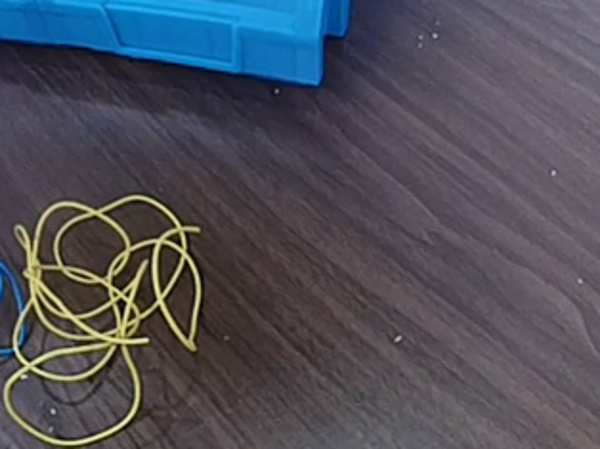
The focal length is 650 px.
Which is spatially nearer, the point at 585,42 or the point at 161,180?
the point at 161,180

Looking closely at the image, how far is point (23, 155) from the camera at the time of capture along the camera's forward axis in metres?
0.32

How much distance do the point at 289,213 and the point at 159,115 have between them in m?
0.09

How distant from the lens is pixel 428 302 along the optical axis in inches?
10.84

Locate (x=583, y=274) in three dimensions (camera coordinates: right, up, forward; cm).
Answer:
(13.2, -2.2, 28.1)

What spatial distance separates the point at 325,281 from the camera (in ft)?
0.92

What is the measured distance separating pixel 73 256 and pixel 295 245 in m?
0.10

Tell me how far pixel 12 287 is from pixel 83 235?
4.2 cm

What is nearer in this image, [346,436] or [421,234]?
[346,436]

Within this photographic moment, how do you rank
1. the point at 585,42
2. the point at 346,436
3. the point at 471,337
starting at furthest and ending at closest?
1. the point at 585,42
2. the point at 471,337
3. the point at 346,436

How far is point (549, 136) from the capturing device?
32.3 cm

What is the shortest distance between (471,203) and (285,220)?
0.289ft

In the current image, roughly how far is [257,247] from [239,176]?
0.04m

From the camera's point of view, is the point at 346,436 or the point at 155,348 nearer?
the point at 346,436

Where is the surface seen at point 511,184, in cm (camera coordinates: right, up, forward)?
(10.4, 2.0, 30.7)

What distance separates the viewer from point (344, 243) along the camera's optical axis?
0.29 m

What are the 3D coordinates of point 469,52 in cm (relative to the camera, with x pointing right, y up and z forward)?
(9.6, 9.9, 35.5)

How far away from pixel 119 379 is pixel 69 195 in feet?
0.33

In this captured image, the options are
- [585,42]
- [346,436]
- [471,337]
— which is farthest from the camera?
[585,42]

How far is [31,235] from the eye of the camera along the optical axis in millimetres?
297

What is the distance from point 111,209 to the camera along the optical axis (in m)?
0.30

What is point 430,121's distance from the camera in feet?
1.08

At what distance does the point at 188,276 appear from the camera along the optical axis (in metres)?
0.28
